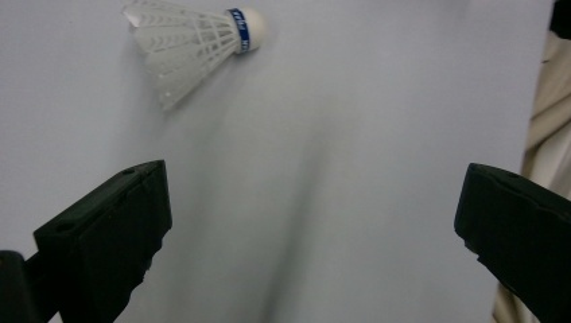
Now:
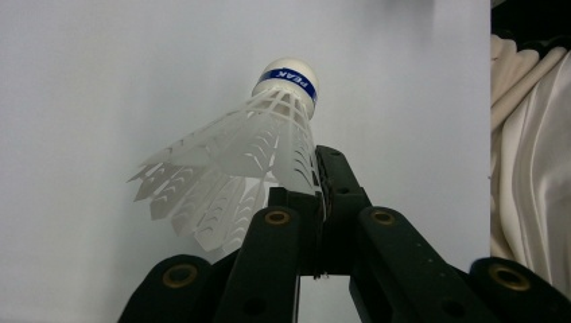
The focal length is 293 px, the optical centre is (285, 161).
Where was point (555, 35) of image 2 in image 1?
out of view
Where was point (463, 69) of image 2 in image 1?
[503, 64]
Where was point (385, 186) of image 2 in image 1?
[370, 201]
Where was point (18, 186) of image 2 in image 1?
out of view
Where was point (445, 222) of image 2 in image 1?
[440, 260]
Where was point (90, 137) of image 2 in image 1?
[10, 83]
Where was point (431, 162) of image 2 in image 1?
[436, 180]
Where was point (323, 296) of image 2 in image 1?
out of view
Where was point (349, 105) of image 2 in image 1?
[342, 90]
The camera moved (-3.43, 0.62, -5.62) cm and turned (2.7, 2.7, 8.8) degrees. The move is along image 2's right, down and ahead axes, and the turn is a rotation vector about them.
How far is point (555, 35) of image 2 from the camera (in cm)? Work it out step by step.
Same point in image 1: out of view, so can't triangulate
Estimated depth ≈ 36.3 cm
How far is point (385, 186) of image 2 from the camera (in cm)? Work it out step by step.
Same point in image 1: (370, 201)
Lens distortion: small
Corrected for the turn = (370, 201) rotated by (-2.7, -2.7, -8.8) degrees = (362, 202)
Shift in x = 362 − 385 = -23 px
Pixels from centre = 362 − 285 = 77 px
Depth = (focal length × move right − pixels from centre × move ahead) / shift = (293 × (-3.43) − 77 × (-5.62)) / (-23) = (-1004.99 − (-432.74)) / (-23) = -572.25 / (-23) = 24.9 cm
